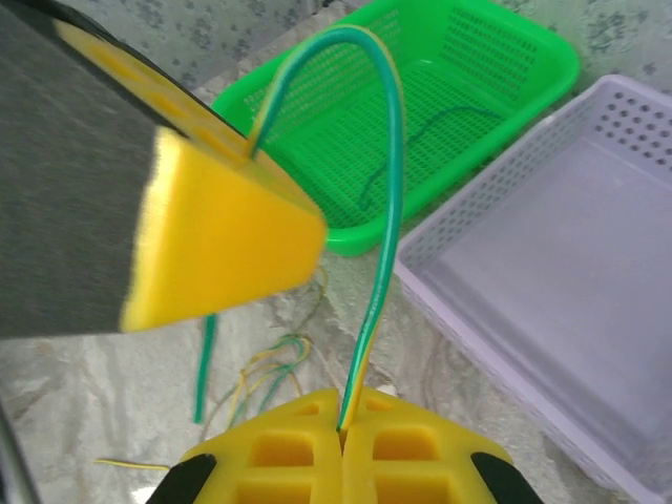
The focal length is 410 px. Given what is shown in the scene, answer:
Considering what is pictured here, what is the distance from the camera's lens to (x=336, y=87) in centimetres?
54.8

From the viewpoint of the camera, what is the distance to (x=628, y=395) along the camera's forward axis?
1.159 feet

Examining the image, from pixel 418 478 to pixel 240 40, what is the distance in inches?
31.02

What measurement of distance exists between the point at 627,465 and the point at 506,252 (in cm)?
20.9

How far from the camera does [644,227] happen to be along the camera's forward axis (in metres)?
0.428

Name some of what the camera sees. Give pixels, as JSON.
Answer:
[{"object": "dark wire", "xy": [417, 138]}]

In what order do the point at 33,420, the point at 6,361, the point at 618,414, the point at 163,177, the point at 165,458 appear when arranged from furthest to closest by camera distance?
the point at 6,361 → the point at 33,420 → the point at 165,458 → the point at 618,414 → the point at 163,177

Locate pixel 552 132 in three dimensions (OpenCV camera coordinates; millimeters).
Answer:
(229, -127, 432)

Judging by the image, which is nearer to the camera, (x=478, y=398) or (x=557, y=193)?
(x=478, y=398)

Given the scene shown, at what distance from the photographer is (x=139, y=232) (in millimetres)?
63

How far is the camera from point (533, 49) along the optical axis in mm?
467

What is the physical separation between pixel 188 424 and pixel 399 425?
0.373 m

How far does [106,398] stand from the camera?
1.333ft

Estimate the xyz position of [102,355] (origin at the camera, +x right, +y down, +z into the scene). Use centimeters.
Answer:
(-24.9, 10.9, 43.0)

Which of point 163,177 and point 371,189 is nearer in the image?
point 163,177

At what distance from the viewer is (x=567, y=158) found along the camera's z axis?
482mm

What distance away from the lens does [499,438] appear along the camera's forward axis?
351mm

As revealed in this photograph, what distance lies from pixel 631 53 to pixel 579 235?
0.209 metres
